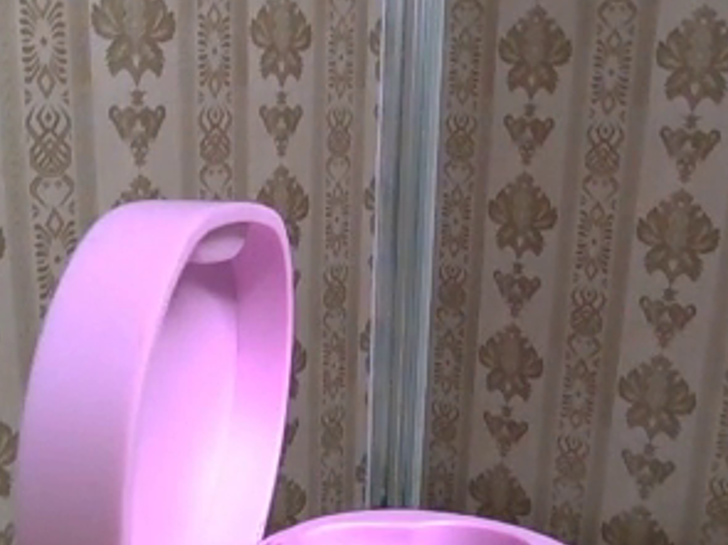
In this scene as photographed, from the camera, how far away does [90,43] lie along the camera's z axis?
649 mm

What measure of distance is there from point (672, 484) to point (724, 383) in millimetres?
101

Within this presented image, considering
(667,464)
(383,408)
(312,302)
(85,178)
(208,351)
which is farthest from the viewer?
(383,408)

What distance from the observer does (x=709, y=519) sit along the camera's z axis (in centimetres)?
76.9

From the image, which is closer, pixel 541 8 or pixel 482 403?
pixel 541 8

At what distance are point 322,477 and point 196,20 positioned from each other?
0.42 metres

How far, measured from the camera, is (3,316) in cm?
62.2

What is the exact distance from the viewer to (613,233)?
797 mm

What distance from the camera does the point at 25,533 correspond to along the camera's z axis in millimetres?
64

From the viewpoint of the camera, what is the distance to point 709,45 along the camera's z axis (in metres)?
0.73

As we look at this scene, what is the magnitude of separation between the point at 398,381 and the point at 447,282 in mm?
109

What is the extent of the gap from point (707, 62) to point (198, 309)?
70.7 centimetres

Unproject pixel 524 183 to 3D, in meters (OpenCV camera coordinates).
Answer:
(0.140, -0.075, 0.843)

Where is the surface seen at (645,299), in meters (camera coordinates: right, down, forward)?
(0.231, 0.023, 0.784)

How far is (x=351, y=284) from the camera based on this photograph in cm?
89.6

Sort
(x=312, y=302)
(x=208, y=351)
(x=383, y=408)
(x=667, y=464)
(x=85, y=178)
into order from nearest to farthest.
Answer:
(x=208, y=351) < (x=85, y=178) < (x=667, y=464) < (x=312, y=302) < (x=383, y=408)

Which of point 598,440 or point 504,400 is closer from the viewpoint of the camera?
point 598,440

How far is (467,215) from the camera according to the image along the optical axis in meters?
0.88

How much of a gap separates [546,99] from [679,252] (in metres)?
0.17

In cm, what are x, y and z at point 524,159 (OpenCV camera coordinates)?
(13.9, -9.6, 84.0)

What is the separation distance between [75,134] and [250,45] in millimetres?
171

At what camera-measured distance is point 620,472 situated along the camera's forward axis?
81.6 centimetres

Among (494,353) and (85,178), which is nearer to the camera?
(85,178)
